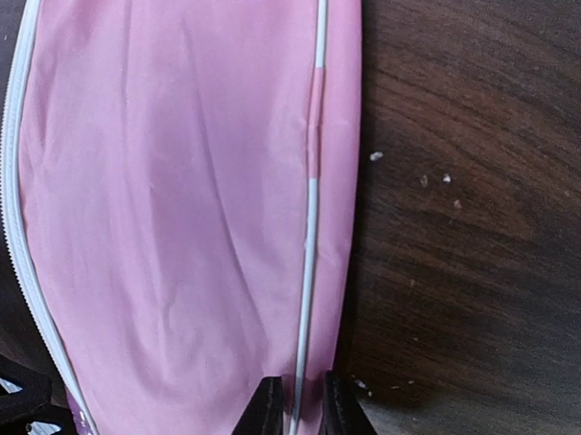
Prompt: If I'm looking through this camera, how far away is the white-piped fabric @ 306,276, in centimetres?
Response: Approximately 9.6cm.

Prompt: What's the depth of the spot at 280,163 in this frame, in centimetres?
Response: Approximately 9.5cm.

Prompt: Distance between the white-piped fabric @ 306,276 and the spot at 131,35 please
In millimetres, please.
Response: Approximately 117mm.

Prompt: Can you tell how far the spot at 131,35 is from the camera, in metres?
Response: Approximately 0.109m.

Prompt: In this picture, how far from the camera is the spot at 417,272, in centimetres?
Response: Approximately 9.0cm.

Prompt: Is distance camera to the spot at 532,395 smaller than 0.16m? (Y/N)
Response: Y.

